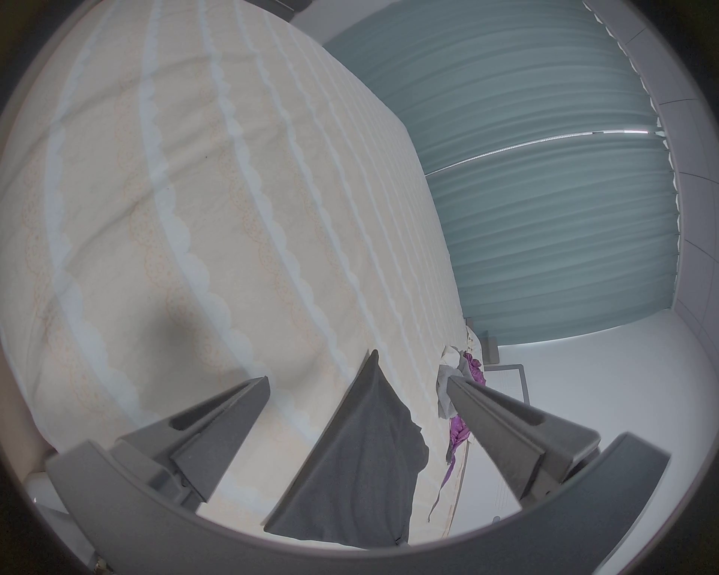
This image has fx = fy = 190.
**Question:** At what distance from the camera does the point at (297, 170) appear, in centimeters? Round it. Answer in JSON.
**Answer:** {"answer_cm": 19}

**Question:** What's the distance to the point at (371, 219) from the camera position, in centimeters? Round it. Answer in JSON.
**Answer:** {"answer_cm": 32}

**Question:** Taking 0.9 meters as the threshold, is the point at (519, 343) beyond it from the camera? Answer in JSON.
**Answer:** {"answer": true}

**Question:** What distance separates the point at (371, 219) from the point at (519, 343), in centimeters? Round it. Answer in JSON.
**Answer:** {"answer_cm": 206}

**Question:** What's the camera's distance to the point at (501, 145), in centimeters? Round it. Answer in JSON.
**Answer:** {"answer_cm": 98}

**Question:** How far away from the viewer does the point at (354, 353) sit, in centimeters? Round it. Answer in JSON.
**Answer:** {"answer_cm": 22}

